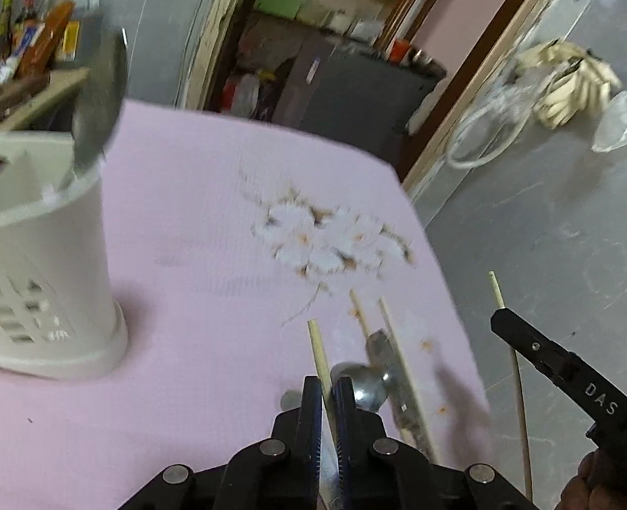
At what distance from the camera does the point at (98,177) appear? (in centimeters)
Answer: 9.6 centimeters
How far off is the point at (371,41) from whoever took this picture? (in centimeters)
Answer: 154.5 centimeters
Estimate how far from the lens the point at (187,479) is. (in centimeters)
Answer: 5.5 centimeters
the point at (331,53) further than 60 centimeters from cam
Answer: yes
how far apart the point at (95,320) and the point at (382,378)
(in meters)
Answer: 0.199 meters
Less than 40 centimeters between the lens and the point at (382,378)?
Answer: yes
